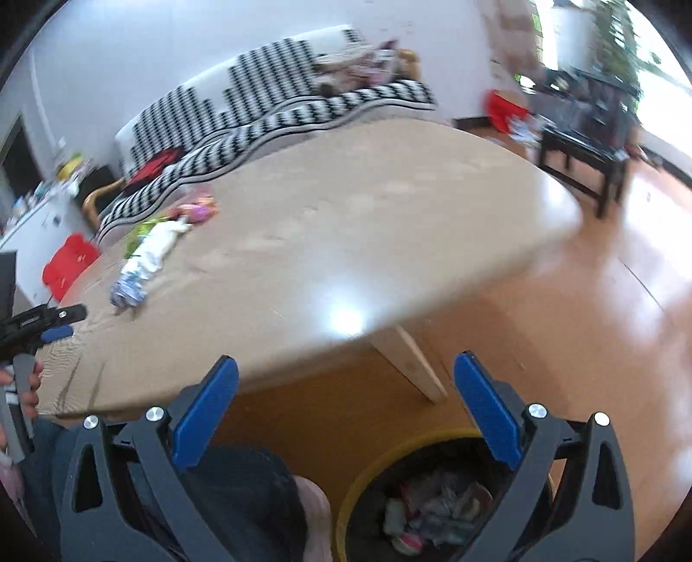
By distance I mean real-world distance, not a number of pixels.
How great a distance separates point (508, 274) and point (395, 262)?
0.09 metres

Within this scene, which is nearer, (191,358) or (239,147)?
(191,358)

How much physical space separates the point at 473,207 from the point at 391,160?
0.544 ft

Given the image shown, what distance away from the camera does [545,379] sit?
1.545 feet

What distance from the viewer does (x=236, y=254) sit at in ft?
0.86

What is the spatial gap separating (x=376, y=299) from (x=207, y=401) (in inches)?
4.74

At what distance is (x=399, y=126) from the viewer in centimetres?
46.6

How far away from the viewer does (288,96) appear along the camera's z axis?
1.13m

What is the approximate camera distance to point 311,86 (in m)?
1.12

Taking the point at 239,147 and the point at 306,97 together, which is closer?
the point at 239,147

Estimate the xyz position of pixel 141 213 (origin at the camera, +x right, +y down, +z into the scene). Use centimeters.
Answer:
(-87.0, -29.8, 84.6)

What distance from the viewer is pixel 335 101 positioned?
82.9 centimetres

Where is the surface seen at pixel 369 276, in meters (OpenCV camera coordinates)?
(0.016, -0.006, 0.188)

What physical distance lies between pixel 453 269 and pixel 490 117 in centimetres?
219.1

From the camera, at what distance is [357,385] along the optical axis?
0.64 meters

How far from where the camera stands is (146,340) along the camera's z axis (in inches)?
8.11

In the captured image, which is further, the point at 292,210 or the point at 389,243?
the point at 292,210

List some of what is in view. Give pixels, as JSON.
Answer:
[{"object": "bin", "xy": [346, 501]}, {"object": "floor", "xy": [605, 346]}]
